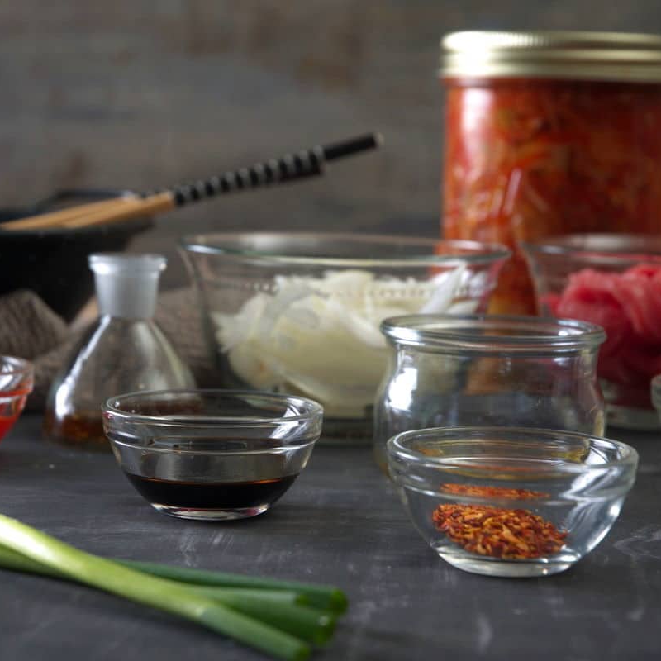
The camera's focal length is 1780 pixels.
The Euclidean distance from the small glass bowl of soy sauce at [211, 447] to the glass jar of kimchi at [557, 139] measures 9.4 inches.
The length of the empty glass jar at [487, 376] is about 2.5 inches.
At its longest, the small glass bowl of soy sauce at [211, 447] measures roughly 2.3 inches.
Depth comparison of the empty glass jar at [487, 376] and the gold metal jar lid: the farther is the gold metal jar lid.
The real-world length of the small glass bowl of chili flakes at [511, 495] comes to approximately 2.4 inches.
